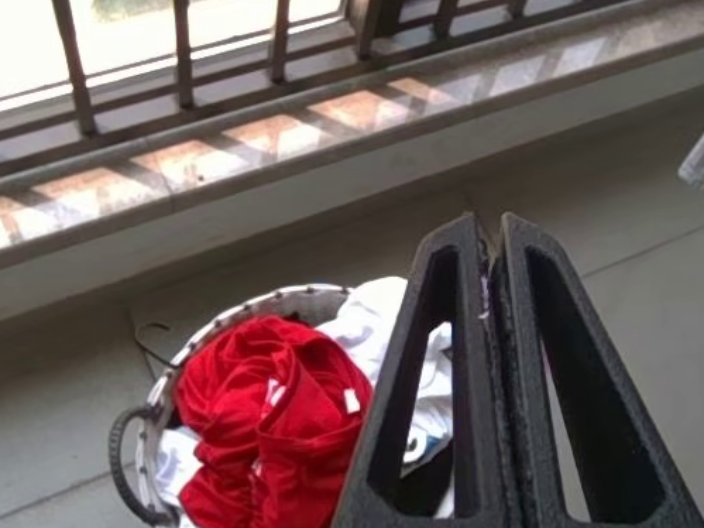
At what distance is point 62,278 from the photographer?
1332 millimetres

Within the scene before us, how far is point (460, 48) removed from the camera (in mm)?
1392

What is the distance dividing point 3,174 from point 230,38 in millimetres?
338

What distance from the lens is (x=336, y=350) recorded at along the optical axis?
106.6 centimetres

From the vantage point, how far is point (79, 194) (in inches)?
48.56

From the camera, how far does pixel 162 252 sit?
1.388m

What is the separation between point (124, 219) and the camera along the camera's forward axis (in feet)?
4.109

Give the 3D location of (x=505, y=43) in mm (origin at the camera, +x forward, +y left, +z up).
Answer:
(1424, -240, 343)

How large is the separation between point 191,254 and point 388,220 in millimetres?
347

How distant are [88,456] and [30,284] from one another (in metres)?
0.265

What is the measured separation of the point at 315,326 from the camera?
1181 mm

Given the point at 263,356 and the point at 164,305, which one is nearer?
the point at 263,356

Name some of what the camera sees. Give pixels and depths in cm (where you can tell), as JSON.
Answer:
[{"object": "laundry basket", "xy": [249, 304]}, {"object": "red garment", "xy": [264, 428], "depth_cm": 95.2}]

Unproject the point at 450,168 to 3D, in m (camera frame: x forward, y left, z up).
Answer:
(1.569, -0.169, 0.162)

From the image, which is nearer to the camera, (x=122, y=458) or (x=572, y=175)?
(x=122, y=458)

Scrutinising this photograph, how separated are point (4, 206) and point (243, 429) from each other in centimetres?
49.1

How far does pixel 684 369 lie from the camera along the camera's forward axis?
4.982 ft
